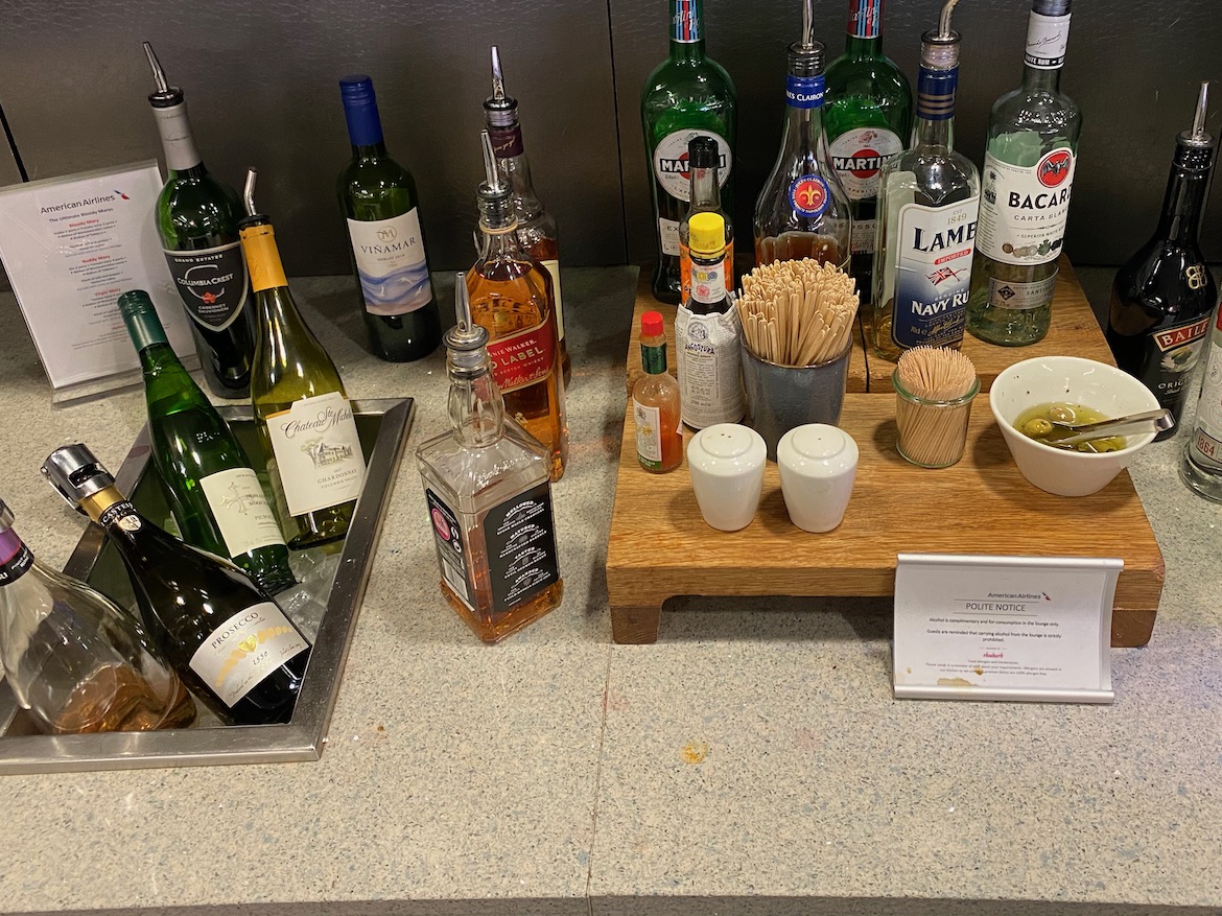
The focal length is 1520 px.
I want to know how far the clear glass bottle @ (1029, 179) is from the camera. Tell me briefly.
1.29 m from the camera.
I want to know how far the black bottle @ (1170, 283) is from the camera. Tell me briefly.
1.31 m from the camera.
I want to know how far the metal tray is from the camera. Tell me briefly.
1.11 m from the camera.
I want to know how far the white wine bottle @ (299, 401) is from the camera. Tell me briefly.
1.25 m from the camera.
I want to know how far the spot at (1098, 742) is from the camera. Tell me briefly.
1.10 m from the camera.
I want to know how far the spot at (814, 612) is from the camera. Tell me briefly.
1.21 m from the camera.
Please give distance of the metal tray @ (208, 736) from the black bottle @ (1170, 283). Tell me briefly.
0.86 m or so.
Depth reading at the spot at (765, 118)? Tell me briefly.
Around 1.53 m.
